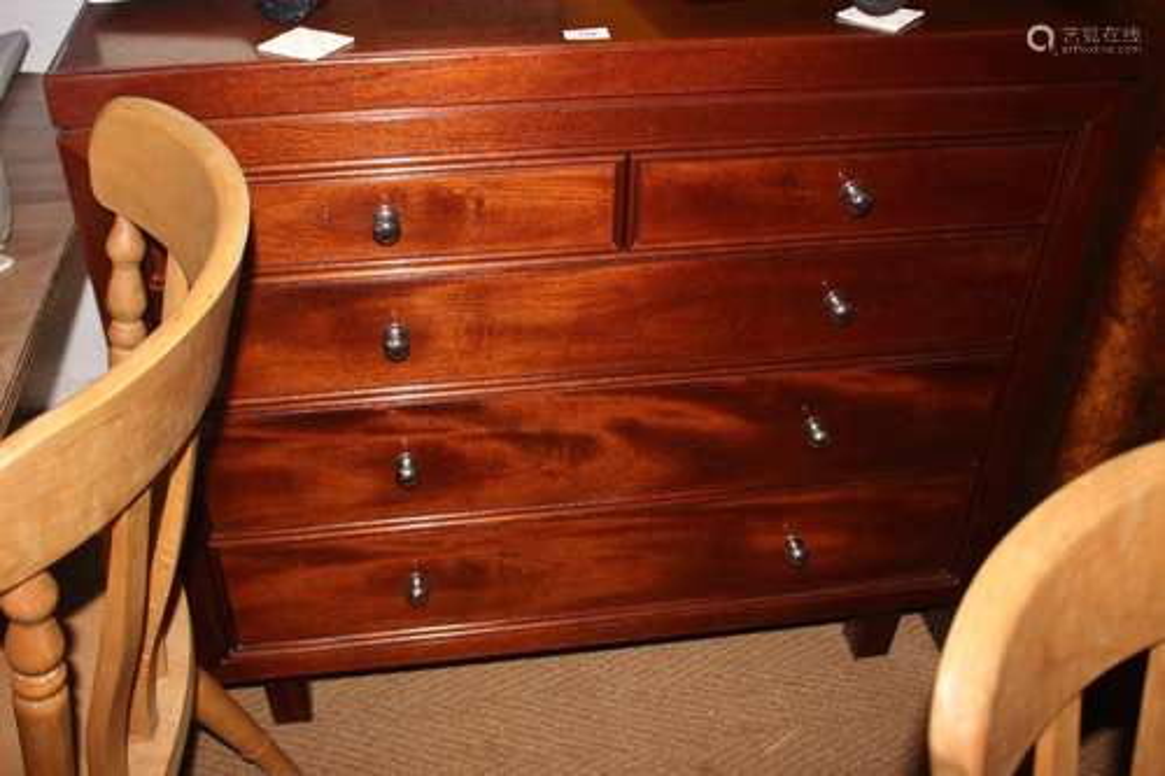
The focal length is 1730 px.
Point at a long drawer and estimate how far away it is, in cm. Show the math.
Pixel: (627, 318)
Endpoints: (243, 346), (1026, 283)
Size in the image = √((1026 - 243)² + (346 - 283)²) = 786 px
Real size ≈ 79.3 cm
Depth = focal length · real size / size in the image = 1730 · 79.3 / 786 = 174.5 cm
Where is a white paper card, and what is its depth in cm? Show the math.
Pixel: (306, 43)
Endpoints: (259, 45), (352, 40)
Size in the image = √((352 - 259)² + (45 - 40)²) = 93 px
Real size ≈ 8.5 cm
Depth = focal length · real size / size in the image = 1730 · 8.5 / 93 = 158.1 cm
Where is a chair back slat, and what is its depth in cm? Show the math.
Pixel: (164, 546)
Endpoints: (145, 737), (182, 271)
Size in the image = √((182 - 145)² + (737 - 271)²) = 467 px
Real size ≈ 38.7 cm
Depth = focal length · real size / size in the image = 1730 · 38.7 / 467 = 143.4 cm
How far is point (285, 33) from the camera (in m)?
1.599
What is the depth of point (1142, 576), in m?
1.131
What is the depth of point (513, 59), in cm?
157.2
